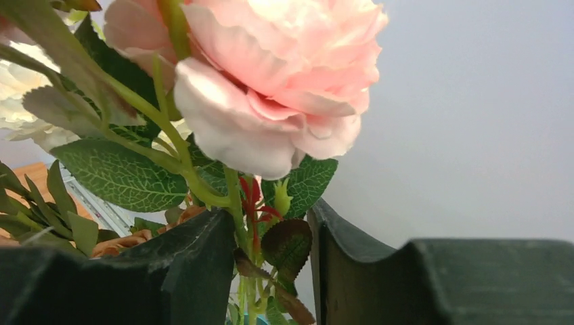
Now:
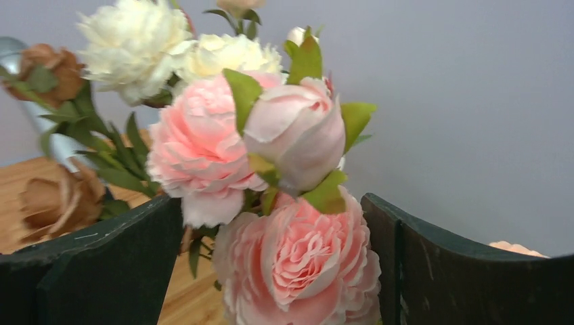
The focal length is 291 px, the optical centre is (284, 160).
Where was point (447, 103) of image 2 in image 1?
[369, 138]
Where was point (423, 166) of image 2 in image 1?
[352, 194]
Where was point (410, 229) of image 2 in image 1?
on the gripper
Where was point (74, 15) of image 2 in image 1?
out of view
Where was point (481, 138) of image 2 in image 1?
[398, 168]
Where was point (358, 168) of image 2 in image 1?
hidden
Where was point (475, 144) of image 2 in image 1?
[393, 173]
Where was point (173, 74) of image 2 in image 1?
hidden
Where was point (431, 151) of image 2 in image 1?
[358, 180]
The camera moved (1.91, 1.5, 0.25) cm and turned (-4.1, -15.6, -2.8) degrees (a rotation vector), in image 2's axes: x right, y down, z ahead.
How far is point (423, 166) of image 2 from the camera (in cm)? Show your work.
Match in image 1: (352, 194)
Lens distortion: small
Corrected for the turn = (352, 194) rotated by (4.1, 15.6, 2.8) degrees = (441, 181)
Parallax in x = 441 - 423 = 18 px
Pixels from centre = 441 - 284 = 157 px
Depth = (focal length · move right - pixels from centre · move ahead) / parallax = (291 · 1.91 - 157 · 0.25) / 18 = (555.81 - 39.25) / 18 = 516.56 / 18 = 28.7 cm
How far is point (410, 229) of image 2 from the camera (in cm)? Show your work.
Match in image 1: it moves with the camera, so can't triangulate
Estimated depth ≈ 9.0 cm
